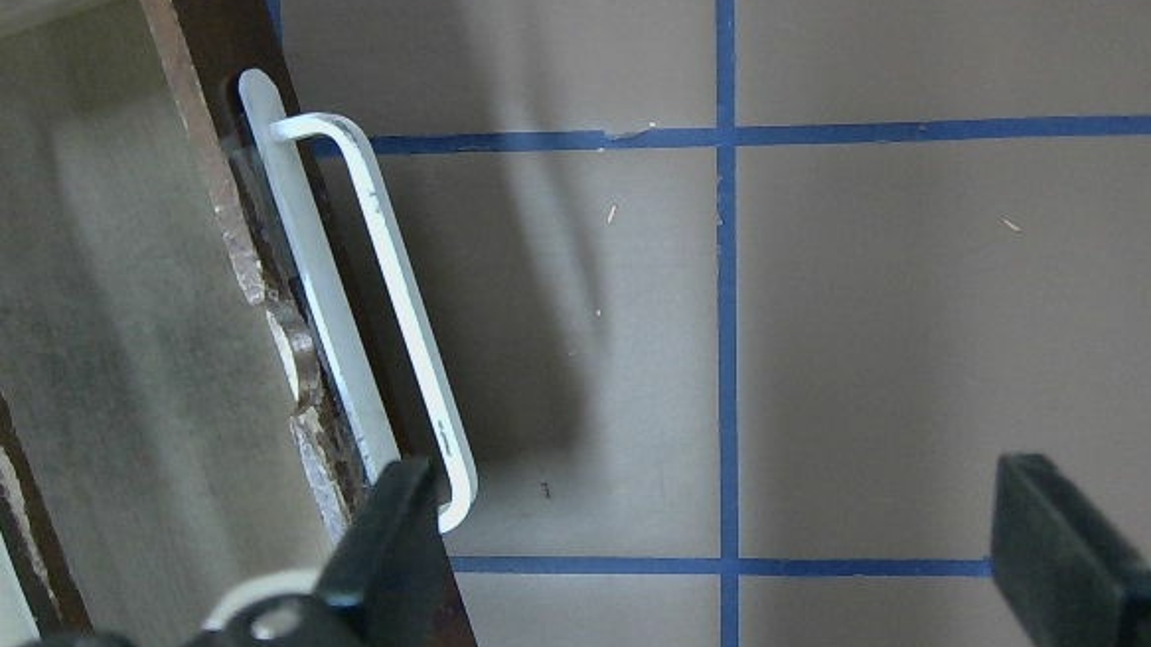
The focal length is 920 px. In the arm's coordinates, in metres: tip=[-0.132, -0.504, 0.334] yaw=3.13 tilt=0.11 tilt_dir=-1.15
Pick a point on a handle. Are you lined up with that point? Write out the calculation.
Handle: pixel (279, 131)
Spot straight below the gripper: (713, 260)
Offset right in the picture ≈ -0.165 m
Offset up in the picture ≈ 0.067 m
Picture right, in the arm's axes = (cos(yaw), sin(yaw)) = (cos(3.13), sin(3.13)) = (-1.000, 0.012)
Picture up, in the arm's axes = (-sin(yaw), cos(yaw)) = (-0.012, -1.000)
Move = offset right * picture right + offset up * picture up = -0.165 * (-1.000, 0.012) + 0.067 * (-0.012, -1.000) = (0.164, -0.069) m
Target = tip + move = (-0.132, -0.504) + (0.164, -0.069) = (0.032, -0.573) m
Distance to move = sqrt(0.164^2 + (-0.069)^2) = 0.178 m
Lined up (within 0.02 m)? 0.178 >= 0.02, so no
